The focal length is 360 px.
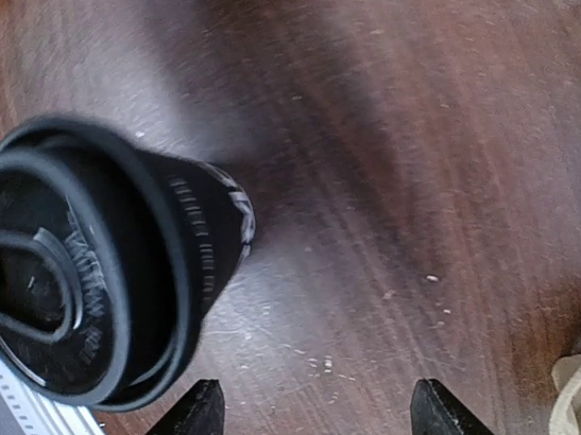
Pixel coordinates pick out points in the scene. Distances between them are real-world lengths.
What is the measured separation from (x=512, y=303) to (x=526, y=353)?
1.49 inches

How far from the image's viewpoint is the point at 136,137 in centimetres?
19.5

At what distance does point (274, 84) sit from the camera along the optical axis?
0.179 metres

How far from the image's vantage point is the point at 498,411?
0.181 m

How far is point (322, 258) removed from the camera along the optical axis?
18.6cm

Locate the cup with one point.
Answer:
(205,223)

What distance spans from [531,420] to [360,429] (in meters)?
0.119

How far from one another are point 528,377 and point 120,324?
22.5 cm

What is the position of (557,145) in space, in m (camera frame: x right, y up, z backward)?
(0.146, 0.039, -0.157)

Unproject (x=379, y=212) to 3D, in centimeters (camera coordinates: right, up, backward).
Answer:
(4.5, 0.2, -17.8)

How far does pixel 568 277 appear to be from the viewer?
164 mm

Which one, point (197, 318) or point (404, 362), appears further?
point (404, 362)

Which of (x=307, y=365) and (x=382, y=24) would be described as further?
(x=307, y=365)

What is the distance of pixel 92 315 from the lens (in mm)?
74

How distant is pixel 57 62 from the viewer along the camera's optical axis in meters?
0.199

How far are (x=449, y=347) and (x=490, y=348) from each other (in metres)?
0.026

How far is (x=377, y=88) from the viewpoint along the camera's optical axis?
0.560ft

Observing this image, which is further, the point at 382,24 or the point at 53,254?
the point at 382,24
